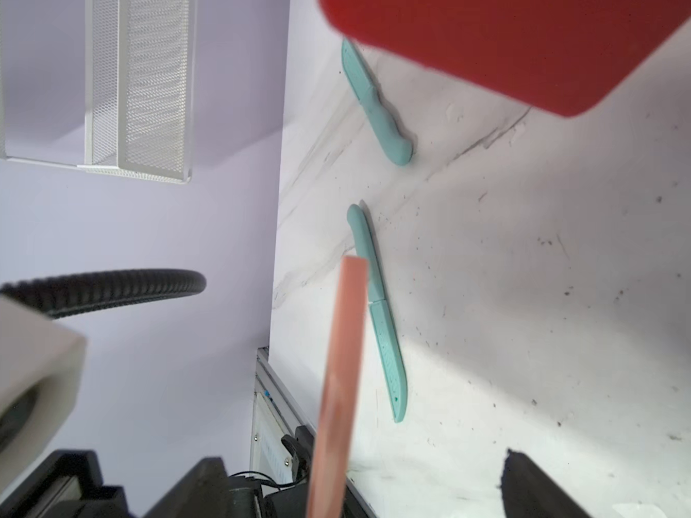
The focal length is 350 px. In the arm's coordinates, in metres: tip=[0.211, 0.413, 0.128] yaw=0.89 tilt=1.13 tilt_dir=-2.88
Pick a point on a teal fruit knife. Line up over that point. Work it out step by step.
Teal fruit knife: at (383, 325)
Spot straight below the gripper: (582, 418)
Error right in the picture ≈ -0.141 m
Error up in the picture ≈ 0.033 m
Picture right, in the arm's axes = (cos(yaw), sin(yaw)) = (cos(0.89), sin(0.89)) = (0.629, 0.777)
Picture up, in the arm's axes = (-sin(yaw), cos(yaw)) = (-0.777, 0.629)
Move = error right × picture right + error up × picture up = -0.141 × (0.629, 0.777) + 0.033 × (-0.777, 0.629) = (-0.114, -0.089) m
New position = tip + move = (0.211, 0.413) + (-0.114, -0.089) = (0.097, 0.324) m
Distance to move = √((-0.114)² + (-0.089)²) = 0.145 m
Lined up before moving (within 0.02 m)? 0.145 ≥ 0.02, so no
